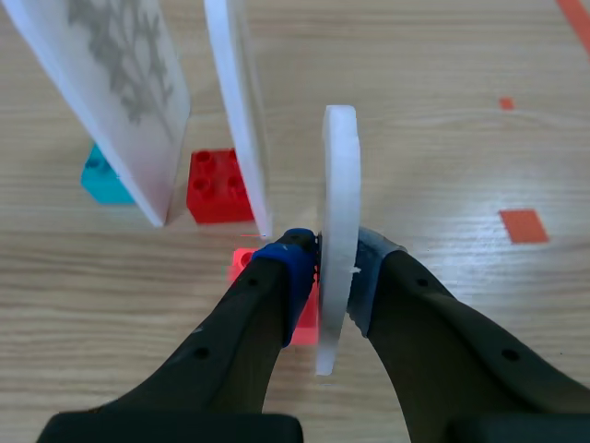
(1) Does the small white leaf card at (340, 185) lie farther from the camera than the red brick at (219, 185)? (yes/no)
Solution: no
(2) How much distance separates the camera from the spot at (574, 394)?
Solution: approximately 6.7 centimeters
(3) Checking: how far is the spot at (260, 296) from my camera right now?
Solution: approximately 10.2 centimeters
